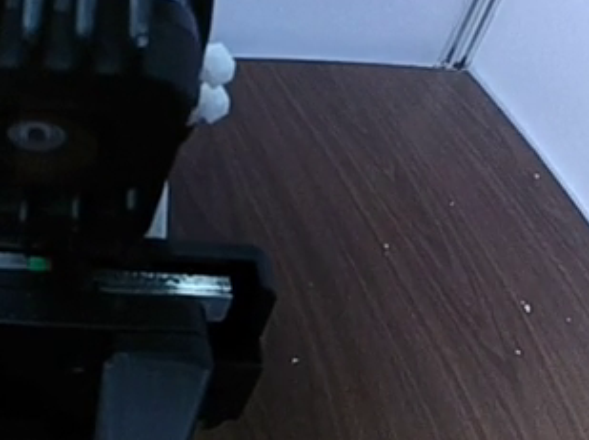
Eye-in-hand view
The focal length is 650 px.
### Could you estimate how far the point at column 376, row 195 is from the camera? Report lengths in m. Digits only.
0.593

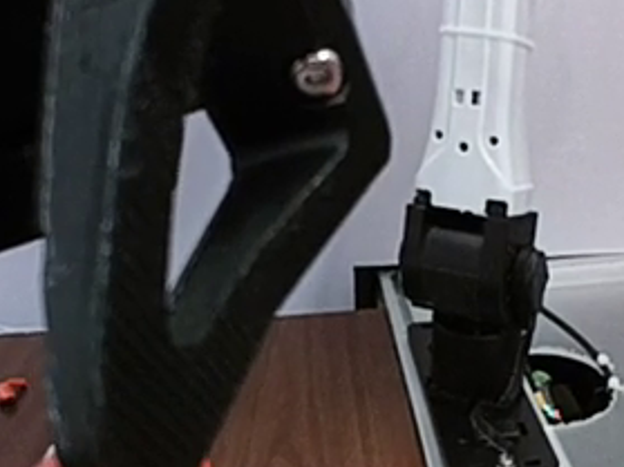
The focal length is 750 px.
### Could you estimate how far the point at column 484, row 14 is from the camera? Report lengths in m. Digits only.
0.411

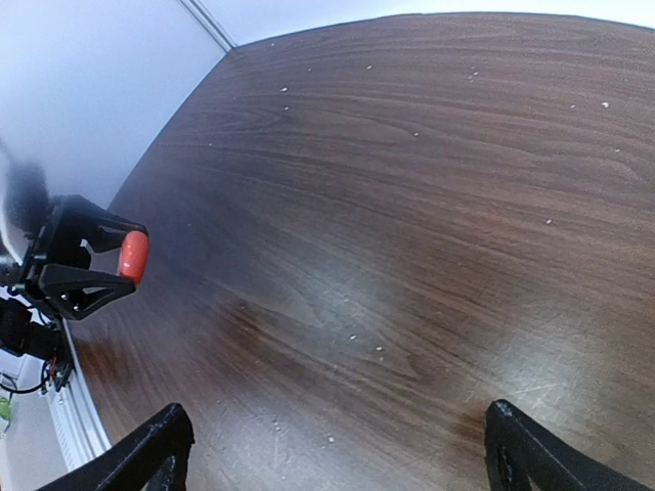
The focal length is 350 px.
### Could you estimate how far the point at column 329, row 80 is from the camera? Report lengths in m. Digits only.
0.426

